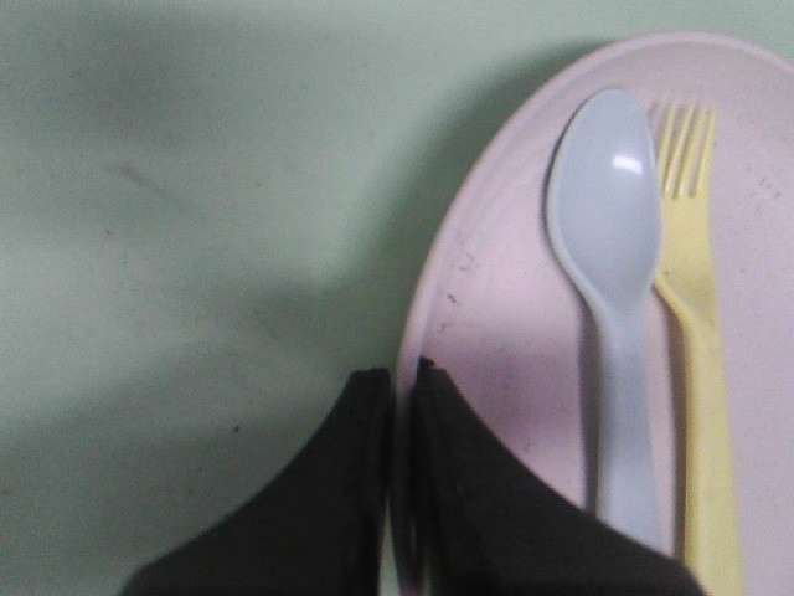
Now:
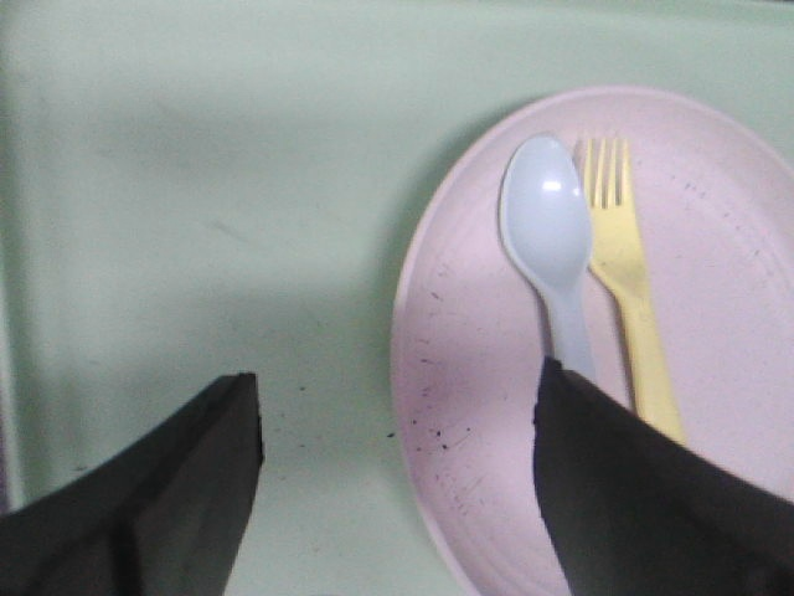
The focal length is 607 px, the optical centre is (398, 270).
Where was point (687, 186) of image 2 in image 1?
[765, 181]
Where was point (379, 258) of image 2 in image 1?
[372, 237]
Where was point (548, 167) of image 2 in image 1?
[621, 133]
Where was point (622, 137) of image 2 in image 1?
[705, 104]
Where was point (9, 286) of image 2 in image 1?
out of view
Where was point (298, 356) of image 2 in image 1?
[239, 378]
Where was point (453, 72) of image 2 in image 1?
out of view
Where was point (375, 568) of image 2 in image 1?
out of view
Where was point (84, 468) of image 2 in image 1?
out of view
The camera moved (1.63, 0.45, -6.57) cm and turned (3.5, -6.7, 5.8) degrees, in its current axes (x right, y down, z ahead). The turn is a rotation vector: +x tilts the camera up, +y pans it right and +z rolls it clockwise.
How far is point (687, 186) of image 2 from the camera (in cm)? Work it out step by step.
Same point in image 1: (765, 181)
Lens distortion: small
With the camera's turn undone = (765, 181) rotated by (-3.5, 6.7, -5.8) degrees = (855, 170)
Parallax in x = 855 - 687 = 168 px
Pixels from centre = 855 - 398 = 457 px
Depth = (focal length * move right - pixels from centre * move ahead) / parallax = (607 * 1.63 - 457 * (-6.57)) / 168 = (989.41 - (-3002.49)) / 168 = 3991.9 / 168 = 23.8 cm
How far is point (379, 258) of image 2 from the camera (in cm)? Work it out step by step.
Same point in image 1: (372, 237)
Lens distortion: small
With the camera's turn undone = (372, 237) rotated by (-3.5, 6.7, -5.8) degrees = (442, 273)
Parallax in x = 442 - 379 = 63 px
Pixels from centre = 442 - 398 = 44 px
Depth = (focal length * move right - pixels from centre * move ahead) / parallax = (607 * 1.63 - 44 * (-6.57)) / 63 = (989.41 - (-289.08)) / 63 = 1278.49 / 63 = 20.3 cm
